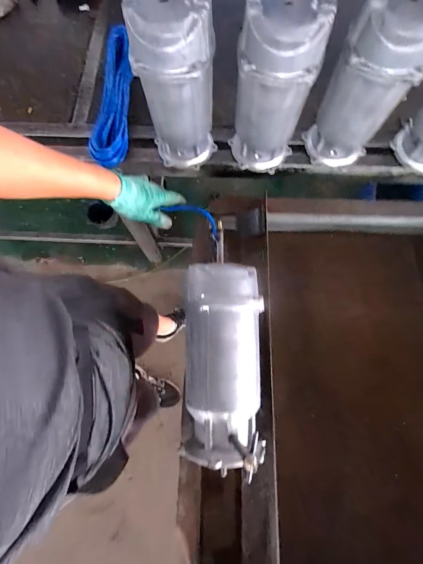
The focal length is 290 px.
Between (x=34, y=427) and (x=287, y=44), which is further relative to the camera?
(x=287, y=44)

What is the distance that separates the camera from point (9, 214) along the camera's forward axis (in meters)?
1.359

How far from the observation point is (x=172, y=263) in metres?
1.418

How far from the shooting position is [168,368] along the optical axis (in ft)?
4.407

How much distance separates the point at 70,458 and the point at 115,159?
1.805 feet

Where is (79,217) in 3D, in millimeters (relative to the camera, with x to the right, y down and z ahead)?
(-670, -342, 1436)

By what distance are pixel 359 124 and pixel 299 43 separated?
0.672 ft

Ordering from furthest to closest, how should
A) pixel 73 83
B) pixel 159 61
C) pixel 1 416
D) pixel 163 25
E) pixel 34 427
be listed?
pixel 73 83 → pixel 159 61 → pixel 163 25 → pixel 34 427 → pixel 1 416

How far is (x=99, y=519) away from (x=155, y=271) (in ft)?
3.457

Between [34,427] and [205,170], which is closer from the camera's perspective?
[34,427]

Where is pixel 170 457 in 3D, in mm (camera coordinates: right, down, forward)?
(-182, 751, 1324)

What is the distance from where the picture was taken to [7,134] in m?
0.354

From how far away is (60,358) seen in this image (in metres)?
0.308

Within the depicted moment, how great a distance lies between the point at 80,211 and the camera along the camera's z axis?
1433mm

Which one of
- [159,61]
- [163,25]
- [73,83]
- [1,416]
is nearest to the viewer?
[1,416]

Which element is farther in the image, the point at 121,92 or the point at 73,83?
the point at 73,83

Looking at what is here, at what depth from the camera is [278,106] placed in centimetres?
46.7

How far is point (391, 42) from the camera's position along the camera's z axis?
1.264ft

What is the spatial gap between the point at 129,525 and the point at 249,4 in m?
1.621

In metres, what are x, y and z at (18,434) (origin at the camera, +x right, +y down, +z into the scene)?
(-0.156, 0.120, 0.240)

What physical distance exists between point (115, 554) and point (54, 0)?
1898mm

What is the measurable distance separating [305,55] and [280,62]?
34 mm

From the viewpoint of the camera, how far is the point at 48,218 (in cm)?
141.3
